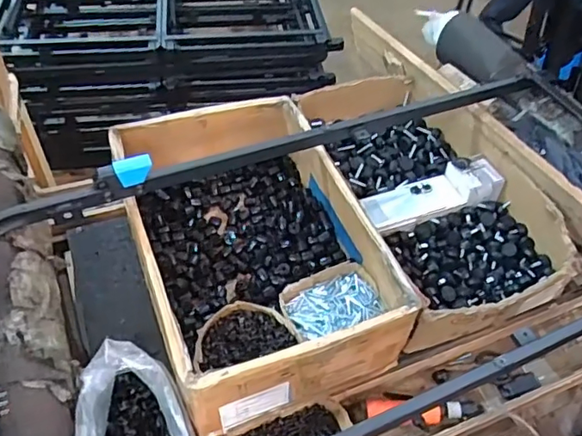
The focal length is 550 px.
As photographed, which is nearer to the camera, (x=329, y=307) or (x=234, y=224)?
(x=329, y=307)

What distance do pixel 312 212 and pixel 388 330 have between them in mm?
315

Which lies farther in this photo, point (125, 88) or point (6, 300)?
point (125, 88)

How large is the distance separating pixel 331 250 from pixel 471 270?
263 millimetres

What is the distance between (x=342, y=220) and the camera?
0.97 metres

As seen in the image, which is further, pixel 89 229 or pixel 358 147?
pixel 358 147

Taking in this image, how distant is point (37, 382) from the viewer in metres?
0.68

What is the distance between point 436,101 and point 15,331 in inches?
36.09

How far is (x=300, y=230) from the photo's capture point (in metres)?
1.03

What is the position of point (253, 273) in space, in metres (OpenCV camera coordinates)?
(-0.066, 0.100, 0.983)

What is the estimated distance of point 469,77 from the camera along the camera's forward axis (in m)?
1.25

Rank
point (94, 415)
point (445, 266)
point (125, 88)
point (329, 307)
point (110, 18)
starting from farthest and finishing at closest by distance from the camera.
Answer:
point (110, 18) > point (125, 88) > point (445, 266) > point (329, 307) > point (94, 415)

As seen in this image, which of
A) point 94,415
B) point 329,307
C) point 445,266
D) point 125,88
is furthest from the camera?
point 125,88

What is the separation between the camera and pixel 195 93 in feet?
5.93

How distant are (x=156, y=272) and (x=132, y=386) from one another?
16.1 centimetres

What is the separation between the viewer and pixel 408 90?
1265 mm

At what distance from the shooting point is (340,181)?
36.61 inches

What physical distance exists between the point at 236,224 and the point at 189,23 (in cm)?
144.7

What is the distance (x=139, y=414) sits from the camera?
0.77 m

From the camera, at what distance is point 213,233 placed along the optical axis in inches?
41.24

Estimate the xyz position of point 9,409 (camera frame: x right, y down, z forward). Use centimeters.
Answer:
(-31.5, 21.5, 63.1)

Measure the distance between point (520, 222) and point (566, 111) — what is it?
24.3 cm

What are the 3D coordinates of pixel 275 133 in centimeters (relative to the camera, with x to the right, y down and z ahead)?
(-2.9, -16.6, 108.8)
